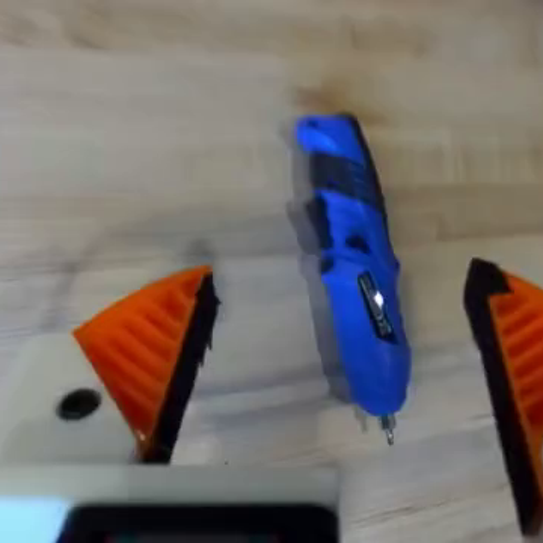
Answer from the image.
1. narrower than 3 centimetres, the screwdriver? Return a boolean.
false
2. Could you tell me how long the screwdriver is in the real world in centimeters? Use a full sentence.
Judging from the image, the screwdriver is about 21.9 centimetres long.
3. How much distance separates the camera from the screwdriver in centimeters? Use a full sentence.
Relative to the camera, the screwdriver sits at a depth of 35.3 centimetres.
